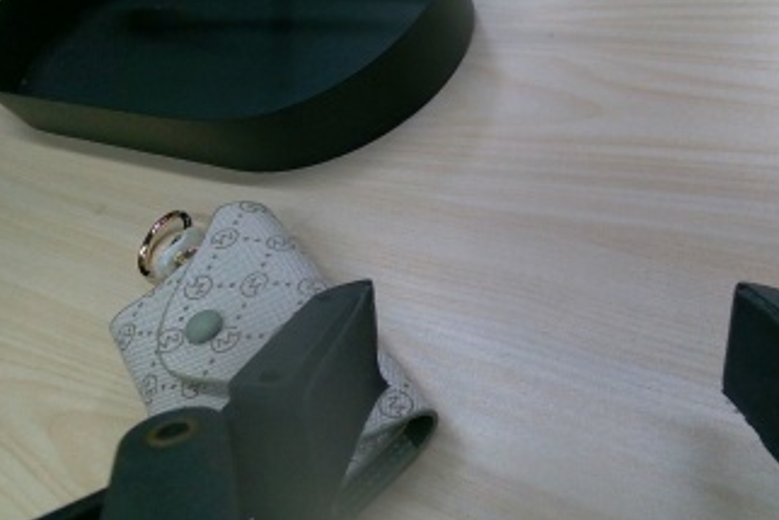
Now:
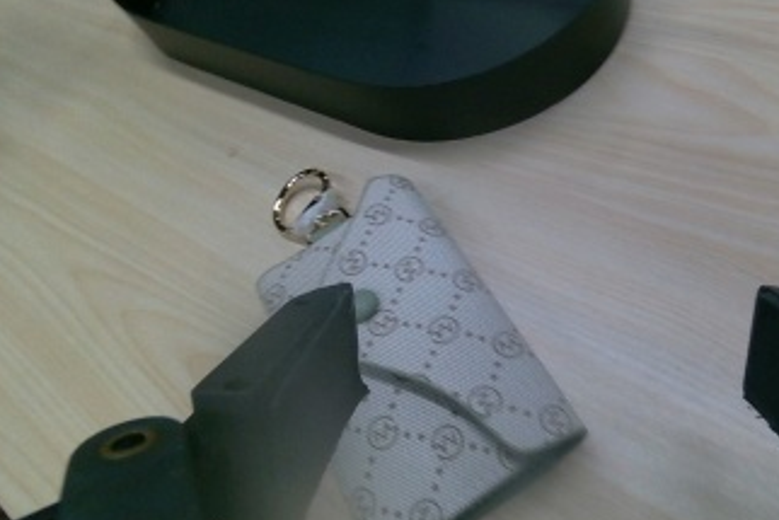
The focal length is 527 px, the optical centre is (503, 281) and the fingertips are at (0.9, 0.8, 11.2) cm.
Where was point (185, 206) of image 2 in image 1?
[48, 269]
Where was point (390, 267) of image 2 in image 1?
[235, 285]
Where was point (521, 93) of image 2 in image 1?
[369, 109]
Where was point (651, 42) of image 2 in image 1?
[492, 50]
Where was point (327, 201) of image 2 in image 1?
[188, 239]
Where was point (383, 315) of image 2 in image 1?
[227, 332]
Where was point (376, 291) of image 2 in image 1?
[219, 310]
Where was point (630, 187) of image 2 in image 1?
[480, 181]
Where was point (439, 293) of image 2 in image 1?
[283, 302]
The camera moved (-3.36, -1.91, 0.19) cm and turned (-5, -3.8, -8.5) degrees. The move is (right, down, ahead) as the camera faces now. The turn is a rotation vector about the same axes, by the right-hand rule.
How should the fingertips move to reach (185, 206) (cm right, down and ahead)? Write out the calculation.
Same point in image 1: (48, 269)
Lens distortion: small
With the camera's turn undone = (48, 269) rotated by (5, 3.8, 8.5) degrees = (111, 163)
Shift in x = 111 - 185 = -74 px
Pixels from centre = 111 - 503 = -392 px
Depth = (focal length * move right - pixels from centre * move ahead) / shift = (527 * (-3.36) - (-392) * 0.19) / (-74) = (-1770.72 - (-74.48)) / (-74) = -1696.24 / (-74) = 22.9 cm
Right of the camera = (x - centre x) * depth / focal length = (185 - 503) * 22.9 / 527 = -13.8 cm
Down from the camera = (y - centre y) * depth / focal length = (206 - 281) * 22.9 / 527 = -3.3 cm
From the fingertips = (right, down, depth) - fingertips = (-13.8, -3.3, 22.9) - (0.9, 0.8, 11.2) = (-14.7, -4.1, 11.7) cm
If I closed now, would that point be between the fingertips? no
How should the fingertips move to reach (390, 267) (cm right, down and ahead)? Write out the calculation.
Same point in image 1: (235, 285)
Lens distortion: small
With the camera's turn undone = (235, 285) rotated by (5, 3.8, 8.5) degrees = (282, 203)
Shift in x = 282 - 390 = -108 px
Pixels from centre = 282 - 503 = -221 px
Depth = (focal length * move right - pixels from centre * move ahead) / shift = (527 * (-3.36) - (-221) * 0.19) / (-108) = (-1770.72 - (-41.99)) / (-108) = -1728.73 / (-108) = 16.0 cm
Right of the camera = (x - centre x) * depth / focal length = (390 - 503) * 16.0 / 527 = -3.4 cm
Down from the camera = (y - centre y) * depth / focal length = (267 - 281) * 16.0 / 527 = -0.4 cm
From the fingertips = (right, down, depth) - fingertips = (-3.4, -0.4, 16.0) - (0.9, 0.8, 11.2) = (-4.3, -1.2, 4.8) cm
If I closed now, would that point be between the fingertips? no
